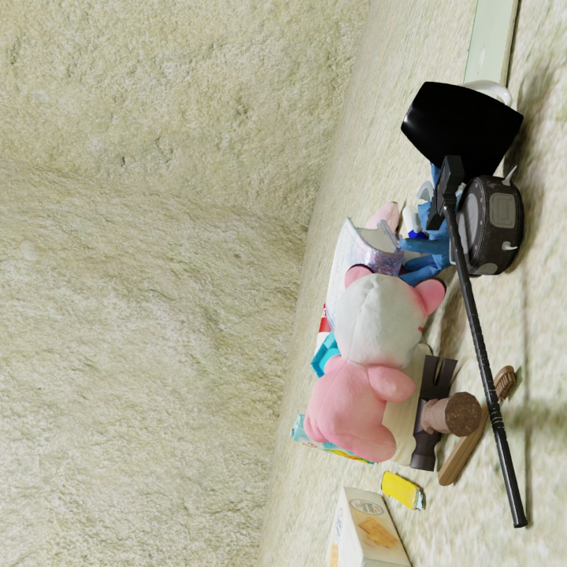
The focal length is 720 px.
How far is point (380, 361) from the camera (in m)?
0.76
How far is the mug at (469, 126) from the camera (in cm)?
71.2
